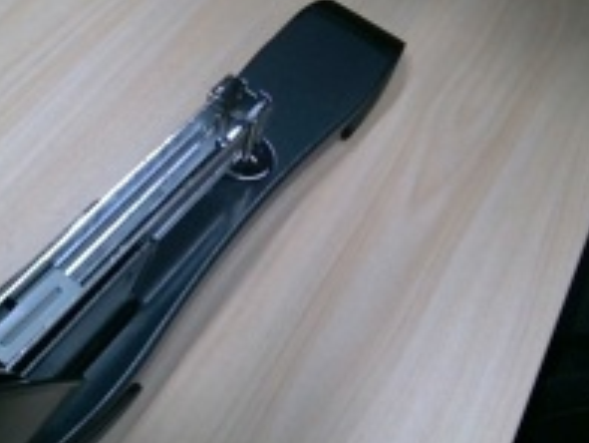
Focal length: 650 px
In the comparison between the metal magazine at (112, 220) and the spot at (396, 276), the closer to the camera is the metal magazine at (112, 220).
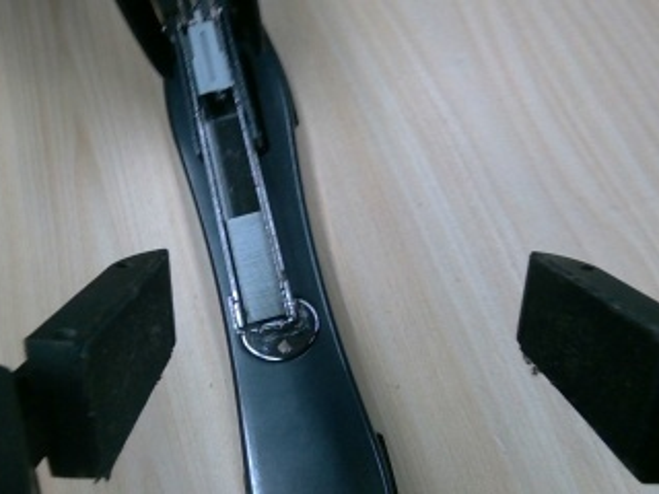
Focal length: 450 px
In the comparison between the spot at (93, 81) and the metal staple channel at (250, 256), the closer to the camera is the metal staple channel at (250, 256).
